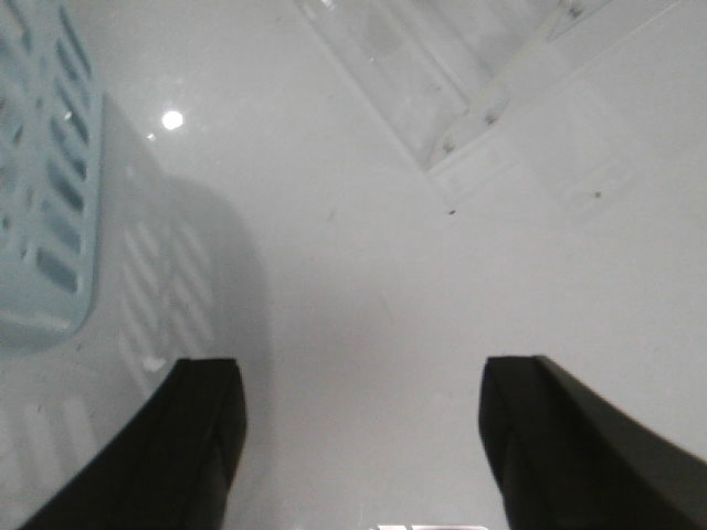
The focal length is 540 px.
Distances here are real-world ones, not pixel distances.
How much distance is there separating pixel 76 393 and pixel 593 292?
0.286 m

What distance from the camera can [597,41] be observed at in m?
0.359

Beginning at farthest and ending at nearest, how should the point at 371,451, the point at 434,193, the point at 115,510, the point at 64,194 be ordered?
the point at 434,193 > the point at 371,451 > the point at 64,194 > the point at 115,510

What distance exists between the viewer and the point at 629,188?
33.0 cm

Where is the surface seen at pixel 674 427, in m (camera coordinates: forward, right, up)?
(0.292, 0.173, -0.094)

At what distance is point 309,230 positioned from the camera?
1.033ft

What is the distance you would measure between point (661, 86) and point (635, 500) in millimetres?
351

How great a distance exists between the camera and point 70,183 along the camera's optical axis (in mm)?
262

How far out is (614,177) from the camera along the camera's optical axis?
0.332m

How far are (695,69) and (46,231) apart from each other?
0.390 meters

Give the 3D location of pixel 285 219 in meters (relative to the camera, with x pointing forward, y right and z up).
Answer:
(0.316, -0.038, 0.019)

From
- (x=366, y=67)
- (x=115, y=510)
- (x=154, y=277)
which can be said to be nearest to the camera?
(x=115, y=510)

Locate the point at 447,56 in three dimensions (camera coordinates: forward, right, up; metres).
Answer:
(0.352, 0.063, 0.126)

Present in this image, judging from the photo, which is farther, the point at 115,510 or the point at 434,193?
the point at 434,193

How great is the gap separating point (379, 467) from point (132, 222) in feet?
0.628

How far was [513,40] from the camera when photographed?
1.172ft

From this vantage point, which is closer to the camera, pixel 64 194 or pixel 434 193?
pixel 64 194

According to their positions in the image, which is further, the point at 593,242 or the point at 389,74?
the point at 389,74

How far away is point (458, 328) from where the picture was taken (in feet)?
0.992

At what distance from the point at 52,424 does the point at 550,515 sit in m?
0.276

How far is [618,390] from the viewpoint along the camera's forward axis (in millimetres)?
297

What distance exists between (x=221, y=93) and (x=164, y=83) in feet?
0.117

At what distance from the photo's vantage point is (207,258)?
1.009 ft
